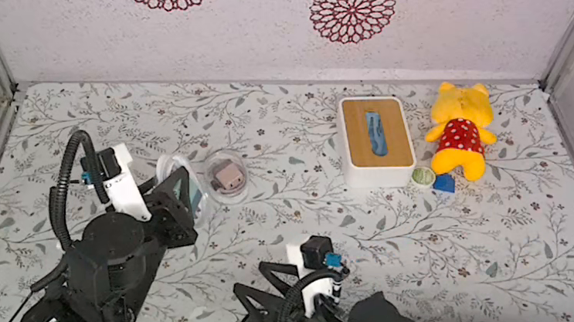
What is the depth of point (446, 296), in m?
0.935
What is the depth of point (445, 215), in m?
1.038
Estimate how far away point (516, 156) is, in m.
1.122
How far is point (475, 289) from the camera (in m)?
0.946
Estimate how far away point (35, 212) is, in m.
1.038
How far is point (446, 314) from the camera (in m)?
0.912
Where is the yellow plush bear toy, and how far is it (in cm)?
(462, 115), 109.0 cm
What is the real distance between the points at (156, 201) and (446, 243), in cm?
58.0
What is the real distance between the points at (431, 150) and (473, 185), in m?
0.102
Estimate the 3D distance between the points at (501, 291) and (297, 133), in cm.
46.6
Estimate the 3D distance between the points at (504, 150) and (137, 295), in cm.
82.5
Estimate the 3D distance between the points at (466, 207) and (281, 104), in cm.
41.6
